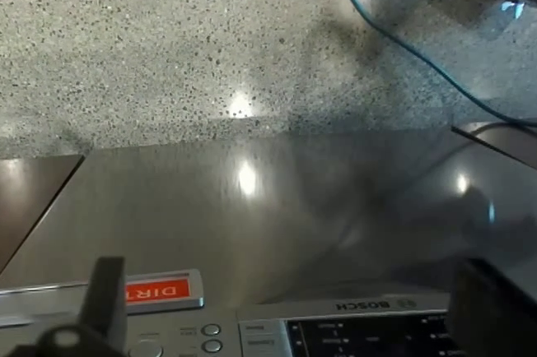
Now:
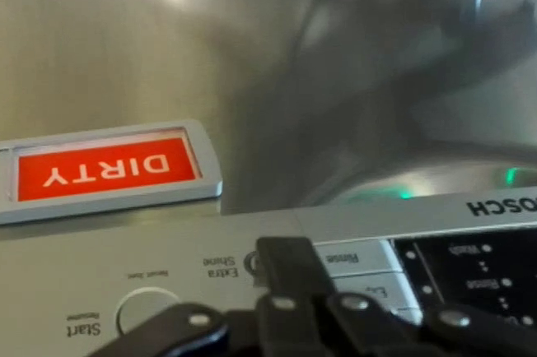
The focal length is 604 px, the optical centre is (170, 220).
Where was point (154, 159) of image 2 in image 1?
[168, 289]
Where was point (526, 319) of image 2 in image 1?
[351, 356]
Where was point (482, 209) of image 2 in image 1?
[343, 307]
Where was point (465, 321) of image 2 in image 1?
on the gripper
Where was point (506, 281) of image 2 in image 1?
[346, 340]
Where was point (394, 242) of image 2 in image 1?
[287, 321]
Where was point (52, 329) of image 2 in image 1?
hidden
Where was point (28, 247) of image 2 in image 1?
hidden
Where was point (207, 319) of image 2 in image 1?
on the gripper
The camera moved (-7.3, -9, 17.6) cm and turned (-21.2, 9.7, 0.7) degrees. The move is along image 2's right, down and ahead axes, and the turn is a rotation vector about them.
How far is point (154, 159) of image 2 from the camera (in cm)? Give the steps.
Match in image 1: (168, 289)
Lens distortion: small
Without the rotation = (168, 289) rotated by (21.2, -9.7, -0.7) degrees = (61, 61)
Parallax in y = 61 − 159 = -98 px
Pixels from centre = 61 − 220 = -159 px
Depth = (focal length × move down − pixels from centre × move ahead) ÷ parallax = (604 × (-9) − (-159) × 17.6) ÷ (-98) = (-5436 − (-2798.4)) ÷ (-98) = -2637.6 ÷ (-98) = 26.9 cm
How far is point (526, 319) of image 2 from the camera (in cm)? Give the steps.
Match in image 1: (351, 356)
Lens distortion: small
Without the rotation = (351, 356) rotated by (21.2, -9.7, -0.7) degrees = (242, 127)
Parallax in x = 242 − 526 = -284 px
Pixels from centre = 242 − 170 = 72 px
Depth = (focal length × move right − pixels from centre × move ahead) ÷ parallax = (604 × (-7.3) − 72 × 17.6) ÷ (-284) = (-4409.2 − 1267.2) ÷ (-284) = -5676.4 ÷ (-284) = 20.0 cm
